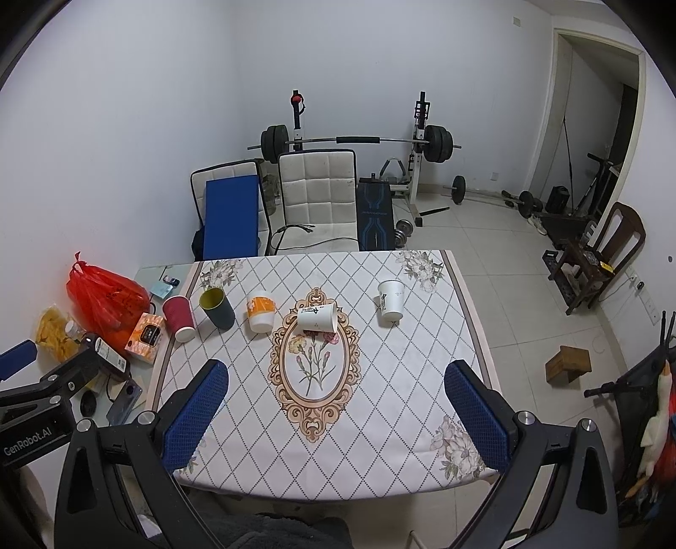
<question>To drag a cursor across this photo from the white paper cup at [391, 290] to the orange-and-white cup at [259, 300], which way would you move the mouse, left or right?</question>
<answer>Left</answer>
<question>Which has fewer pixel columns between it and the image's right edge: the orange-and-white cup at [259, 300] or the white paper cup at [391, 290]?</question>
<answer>The white paper cup</answer>
